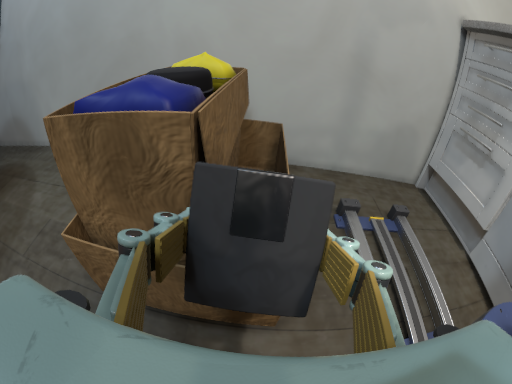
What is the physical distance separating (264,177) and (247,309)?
4.54 inches

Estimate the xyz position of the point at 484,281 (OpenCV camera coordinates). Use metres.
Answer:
(0.856, 0.335, 0.455)

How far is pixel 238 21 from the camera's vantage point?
24.81 inches

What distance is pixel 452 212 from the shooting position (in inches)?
29.02

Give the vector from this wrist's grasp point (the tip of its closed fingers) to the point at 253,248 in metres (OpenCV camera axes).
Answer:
(-0.002, 0.002, -0.025)

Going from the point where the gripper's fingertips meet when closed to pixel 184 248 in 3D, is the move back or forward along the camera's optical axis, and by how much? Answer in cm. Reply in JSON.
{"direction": "back", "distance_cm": 2.2}

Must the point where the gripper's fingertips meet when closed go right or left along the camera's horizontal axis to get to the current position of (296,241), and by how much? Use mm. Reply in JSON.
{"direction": "right", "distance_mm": 32}

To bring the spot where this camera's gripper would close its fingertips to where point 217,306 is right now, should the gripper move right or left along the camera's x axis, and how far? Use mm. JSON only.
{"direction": "left", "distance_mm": 34}

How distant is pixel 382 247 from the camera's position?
0.593 metres

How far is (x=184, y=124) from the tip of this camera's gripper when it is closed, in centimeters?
14.0

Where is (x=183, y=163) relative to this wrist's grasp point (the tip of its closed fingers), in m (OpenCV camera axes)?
(-0.085, -0.076, 0.054)

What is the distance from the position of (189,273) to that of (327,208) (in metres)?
0.126

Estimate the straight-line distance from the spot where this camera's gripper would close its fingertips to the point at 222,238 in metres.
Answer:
0.037

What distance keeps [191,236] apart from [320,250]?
10.5 centimetres

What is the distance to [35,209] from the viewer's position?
1.832 ft

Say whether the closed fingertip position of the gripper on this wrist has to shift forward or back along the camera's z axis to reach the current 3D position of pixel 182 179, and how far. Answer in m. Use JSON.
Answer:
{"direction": "forward", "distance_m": 0.068}

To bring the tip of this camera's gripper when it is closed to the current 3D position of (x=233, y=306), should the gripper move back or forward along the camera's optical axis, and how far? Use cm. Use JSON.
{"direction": "back", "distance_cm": 2.1}

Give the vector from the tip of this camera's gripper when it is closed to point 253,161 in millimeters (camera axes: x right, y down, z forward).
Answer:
(-10, -168, 708)

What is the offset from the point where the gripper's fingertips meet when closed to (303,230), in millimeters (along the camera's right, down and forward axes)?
(37, -12, -27)

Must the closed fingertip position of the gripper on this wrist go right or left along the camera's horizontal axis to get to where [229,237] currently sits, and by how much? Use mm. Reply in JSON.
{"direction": "left", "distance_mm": 21}
